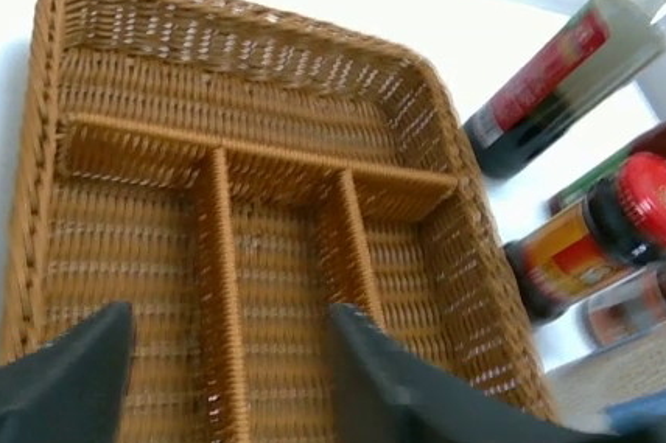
1. How far should I advance the hand so its fingertips are level with the tall bottle @ (637, 16) (millimeters)? Just the number.
289
2. How far must I push the gripper forward so the fingertips line up with the small bottle @ (643, 216) (millimeters)? Just the number.
156
3. In order to align with the tall bottle @ (637, 16), should the arm translate left or right?
right
4. In this picture, the small bottle @ (643, 216) is left of the gripper or right?
right
